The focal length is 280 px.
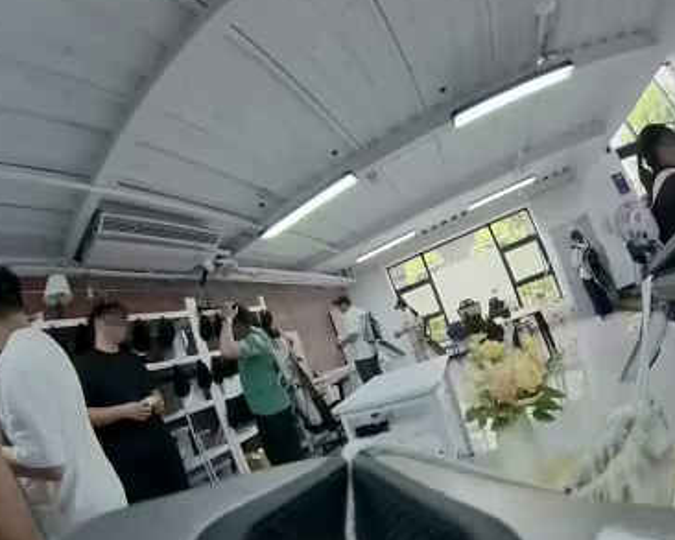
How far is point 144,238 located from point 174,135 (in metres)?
0.99

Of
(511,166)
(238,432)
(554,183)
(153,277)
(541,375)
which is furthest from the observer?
(554,183)

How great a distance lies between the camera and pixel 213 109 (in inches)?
72.30

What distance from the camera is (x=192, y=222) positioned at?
2.83 metres

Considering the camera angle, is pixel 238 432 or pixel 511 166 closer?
pixel 238 432

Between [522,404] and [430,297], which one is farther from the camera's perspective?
[430,297]

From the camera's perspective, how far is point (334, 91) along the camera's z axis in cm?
207.6

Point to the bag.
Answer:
[622, 446]

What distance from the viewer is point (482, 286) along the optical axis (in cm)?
518.2

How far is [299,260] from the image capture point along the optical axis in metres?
5.31

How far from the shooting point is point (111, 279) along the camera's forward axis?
247.0cm

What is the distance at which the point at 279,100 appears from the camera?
1.99 m

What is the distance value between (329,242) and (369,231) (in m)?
0.75

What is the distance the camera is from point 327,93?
207.0 cm

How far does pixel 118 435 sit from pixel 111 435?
4.1 centimetres

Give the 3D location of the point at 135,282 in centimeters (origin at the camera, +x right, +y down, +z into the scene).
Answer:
(-221.0, 7.4, 268.8)

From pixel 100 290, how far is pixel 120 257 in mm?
394

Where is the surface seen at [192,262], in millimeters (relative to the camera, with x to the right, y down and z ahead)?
(-1744, -126, 3181)
